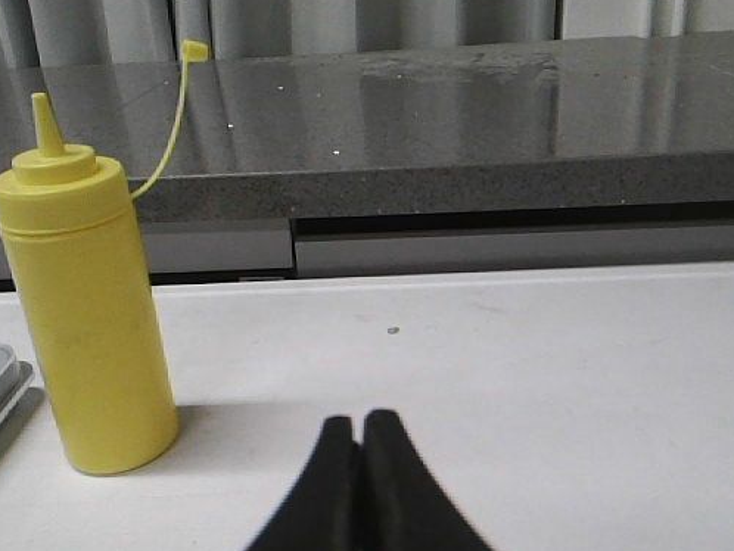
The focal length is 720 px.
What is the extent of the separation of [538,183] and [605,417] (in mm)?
208

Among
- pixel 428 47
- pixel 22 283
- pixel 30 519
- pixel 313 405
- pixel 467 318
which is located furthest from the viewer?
pixel 428 47

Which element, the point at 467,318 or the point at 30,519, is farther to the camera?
the point at 467,318

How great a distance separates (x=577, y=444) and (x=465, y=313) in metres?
0.160

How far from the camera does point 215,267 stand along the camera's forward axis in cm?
62.0

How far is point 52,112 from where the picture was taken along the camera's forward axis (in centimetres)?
34.0

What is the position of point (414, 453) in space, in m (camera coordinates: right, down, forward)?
(0.006, 0.024, 0.097)

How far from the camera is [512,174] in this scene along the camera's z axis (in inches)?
22.01

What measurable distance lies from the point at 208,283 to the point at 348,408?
23.5cm

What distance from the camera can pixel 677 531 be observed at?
0.342 meters

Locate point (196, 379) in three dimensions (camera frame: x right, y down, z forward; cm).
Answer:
(-11.3, 6.9, 48.2)

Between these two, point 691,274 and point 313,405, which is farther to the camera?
point 691,274

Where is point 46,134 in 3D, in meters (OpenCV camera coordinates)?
(-0.150, -0.066, 0.340)

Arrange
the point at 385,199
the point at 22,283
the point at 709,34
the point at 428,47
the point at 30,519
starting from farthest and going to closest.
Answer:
the point at 428,47
the point at 709,34
the point at 385,199
the point at 30,519
the point at 22,283

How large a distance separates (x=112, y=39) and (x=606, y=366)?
974 millimetres

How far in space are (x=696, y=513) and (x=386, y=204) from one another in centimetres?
31.3

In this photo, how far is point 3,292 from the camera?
0.618 m

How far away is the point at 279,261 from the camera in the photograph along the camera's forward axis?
2.022ft

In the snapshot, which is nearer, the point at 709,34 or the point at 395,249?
the point at 395,249

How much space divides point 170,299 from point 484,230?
0.265 metres

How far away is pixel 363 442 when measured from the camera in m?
0.104

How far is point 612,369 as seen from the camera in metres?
0.465

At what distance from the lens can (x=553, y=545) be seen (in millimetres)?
338
